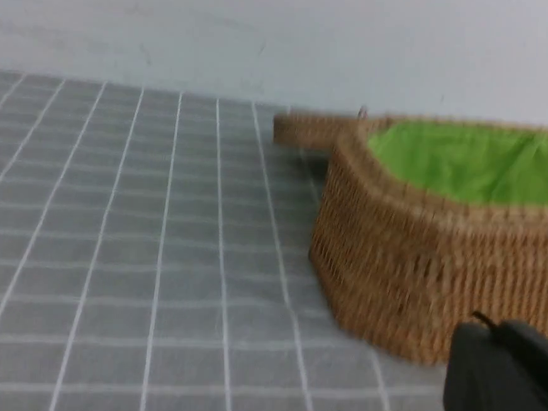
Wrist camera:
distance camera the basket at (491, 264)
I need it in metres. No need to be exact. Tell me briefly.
The basket at (491, 264) is at a depth of 0.34 m.
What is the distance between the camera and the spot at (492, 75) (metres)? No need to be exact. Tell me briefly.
In this image, the depth of the spot at (492, 75) is roughly 0.77 m.
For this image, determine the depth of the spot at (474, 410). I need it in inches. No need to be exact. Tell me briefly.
The z-distance from the camera to the spot at (474, 410) is 4 in.
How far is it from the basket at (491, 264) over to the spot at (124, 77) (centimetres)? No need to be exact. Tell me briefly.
The Euclidean distance from the basket at (491, 264) to the spot at (124, 77) measures 52 cm.
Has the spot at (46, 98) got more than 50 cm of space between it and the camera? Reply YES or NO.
YES
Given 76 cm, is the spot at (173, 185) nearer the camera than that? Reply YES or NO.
YES
